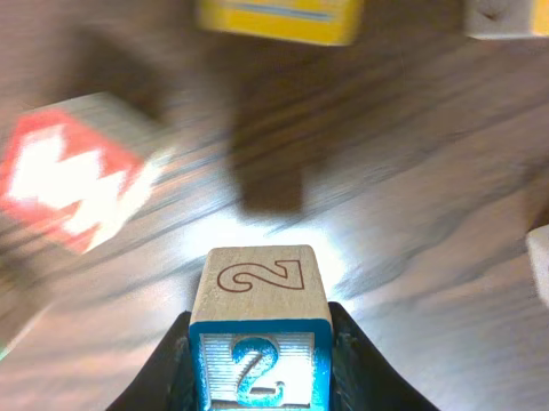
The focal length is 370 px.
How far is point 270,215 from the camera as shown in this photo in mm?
132

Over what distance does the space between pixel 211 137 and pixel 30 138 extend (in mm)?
52

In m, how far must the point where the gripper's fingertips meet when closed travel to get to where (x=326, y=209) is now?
0.055

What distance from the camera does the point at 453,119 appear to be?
0.117m

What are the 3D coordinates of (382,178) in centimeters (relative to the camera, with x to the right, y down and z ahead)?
(3.6, -0.9, 12.6)

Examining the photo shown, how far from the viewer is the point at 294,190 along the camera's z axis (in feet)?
0.421

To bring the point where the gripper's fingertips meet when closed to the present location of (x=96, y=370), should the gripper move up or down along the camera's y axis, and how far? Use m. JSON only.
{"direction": "down", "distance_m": 0.043}

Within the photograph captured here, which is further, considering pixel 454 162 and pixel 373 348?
pixel 454 162

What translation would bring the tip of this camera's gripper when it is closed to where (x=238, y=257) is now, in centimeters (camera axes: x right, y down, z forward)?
(-0.3, -2.1, 0.4)

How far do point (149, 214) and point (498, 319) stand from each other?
13.8 cm

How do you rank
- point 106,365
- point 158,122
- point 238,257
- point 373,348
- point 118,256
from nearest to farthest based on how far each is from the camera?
1. point 373,348
2. point 238,257
3. point 158,122
4. point 118,256
5. point 106,365

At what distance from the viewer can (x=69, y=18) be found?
0.108 m

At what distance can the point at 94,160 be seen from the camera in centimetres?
9.4

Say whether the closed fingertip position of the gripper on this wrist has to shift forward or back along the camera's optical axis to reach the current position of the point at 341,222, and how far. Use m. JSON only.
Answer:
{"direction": "forward", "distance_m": 0.038}

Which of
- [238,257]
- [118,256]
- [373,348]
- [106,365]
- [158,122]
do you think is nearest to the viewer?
[373,348]

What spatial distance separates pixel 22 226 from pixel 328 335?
0.127m

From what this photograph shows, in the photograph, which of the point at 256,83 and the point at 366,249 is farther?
the point at 366,249

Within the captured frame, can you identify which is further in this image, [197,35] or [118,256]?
[118,256]

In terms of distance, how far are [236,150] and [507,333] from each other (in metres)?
0.127

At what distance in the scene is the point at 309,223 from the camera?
133 mm

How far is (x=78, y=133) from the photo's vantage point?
9.2 centimetres

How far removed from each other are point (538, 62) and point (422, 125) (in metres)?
0.034

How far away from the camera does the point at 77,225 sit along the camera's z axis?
10.2cm

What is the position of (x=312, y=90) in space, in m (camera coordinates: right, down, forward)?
(0.012, -0.035, 0.115)

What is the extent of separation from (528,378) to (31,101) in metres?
0.217

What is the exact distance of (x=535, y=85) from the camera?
11.3 cm

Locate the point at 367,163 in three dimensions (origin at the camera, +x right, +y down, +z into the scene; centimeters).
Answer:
(3.0, -1.4, 12.4)
